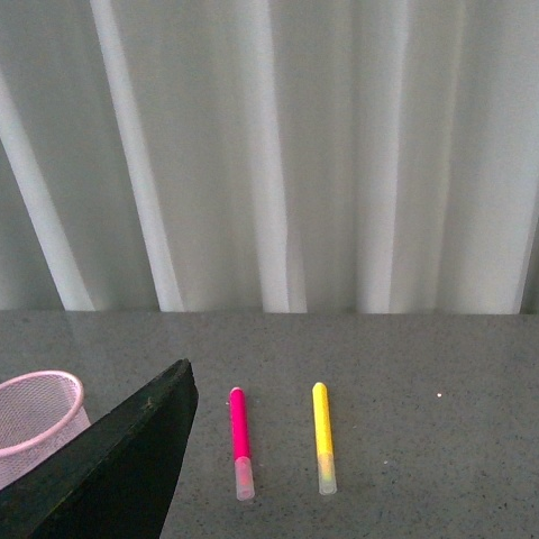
[request] Where's the pink pen relative to the claw, left or right?
[reply] left
[request] Vertical misalignment, gripper frame, to the pink pen: how much and which way?
[reply] down 11 inches
[request] How far should the end effector advance along its axis to be level with the pink pen?
[reply] about 10 inches
